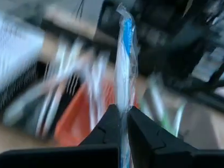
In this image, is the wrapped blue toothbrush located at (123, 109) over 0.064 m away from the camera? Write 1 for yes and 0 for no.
1
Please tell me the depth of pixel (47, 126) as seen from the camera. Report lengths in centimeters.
It's 28.9 cm away.
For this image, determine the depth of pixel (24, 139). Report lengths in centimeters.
27.9 cm or so.
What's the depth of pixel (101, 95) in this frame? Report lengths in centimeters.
The camera is 32.9 cm from pixel (101, 95).
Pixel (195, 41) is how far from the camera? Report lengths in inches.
Roughly 7.4 in from the viewpoint.
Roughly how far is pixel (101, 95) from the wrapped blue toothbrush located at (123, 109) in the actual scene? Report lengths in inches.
Close to 9.1 in.
